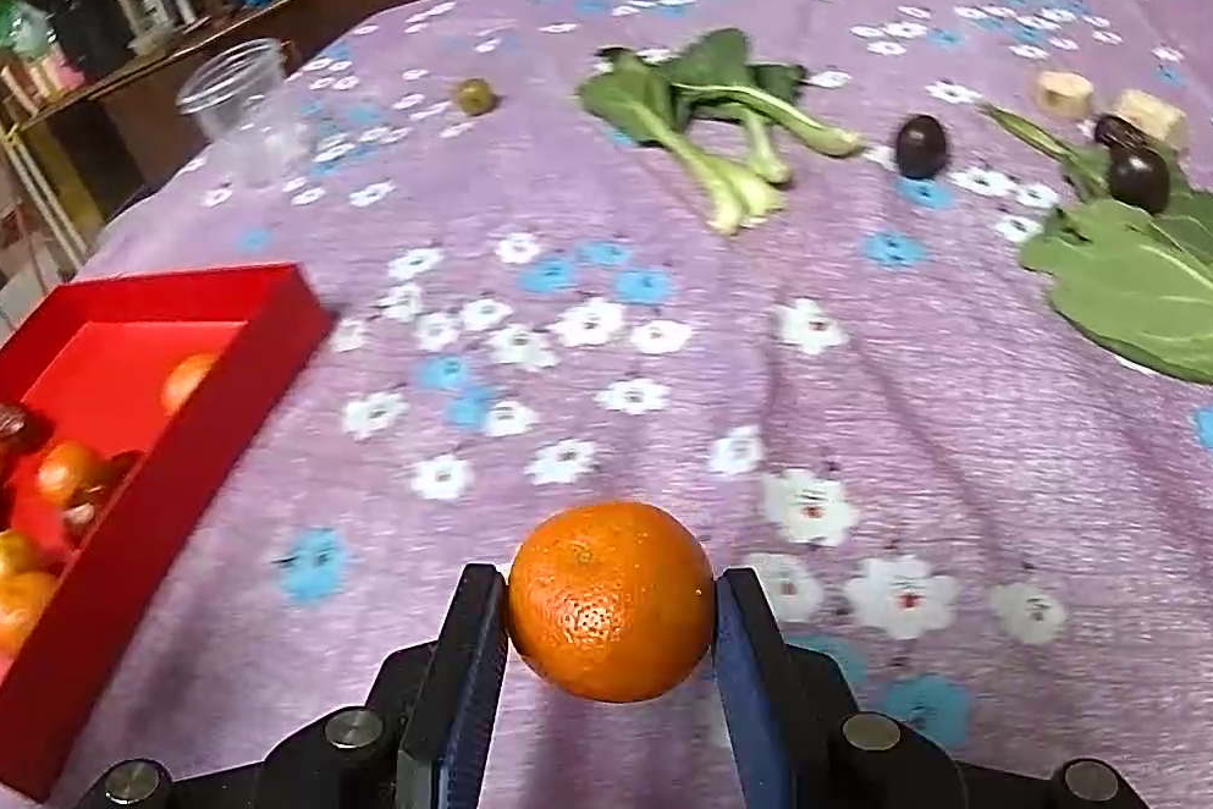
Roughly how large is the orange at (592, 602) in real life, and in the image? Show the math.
Real size ≈ 3.1 cm
Opposite edges: (509, 605), (714, 599)
Size in the image = √((714 − 509)² + (605 − 599)²) = 205 px
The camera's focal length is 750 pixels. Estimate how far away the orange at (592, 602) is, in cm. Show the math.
Depth = focal length × real size / size in the image = 750 × 3.1 / 205 = 11.3 cm
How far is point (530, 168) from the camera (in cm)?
36.1
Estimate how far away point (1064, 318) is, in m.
0.214
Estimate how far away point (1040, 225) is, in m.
0.249
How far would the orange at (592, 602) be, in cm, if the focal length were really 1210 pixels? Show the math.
Depth = focal length × real size / size in the image = 1210 × 3.1 / 205 = 18.3 cm
